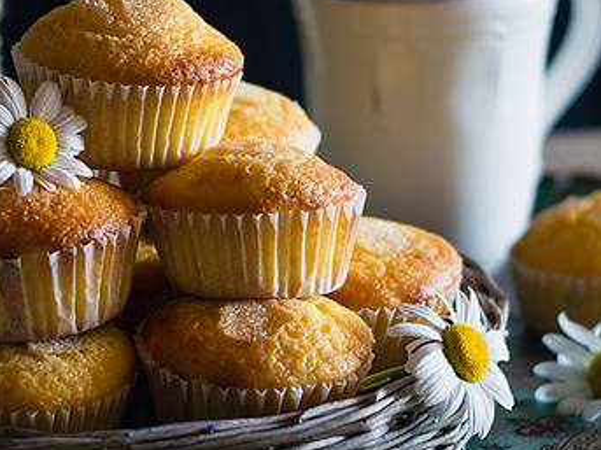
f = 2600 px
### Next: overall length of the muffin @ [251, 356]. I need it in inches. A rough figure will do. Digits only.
3

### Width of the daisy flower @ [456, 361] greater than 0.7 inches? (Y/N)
Y

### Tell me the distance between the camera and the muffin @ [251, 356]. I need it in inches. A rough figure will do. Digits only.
30

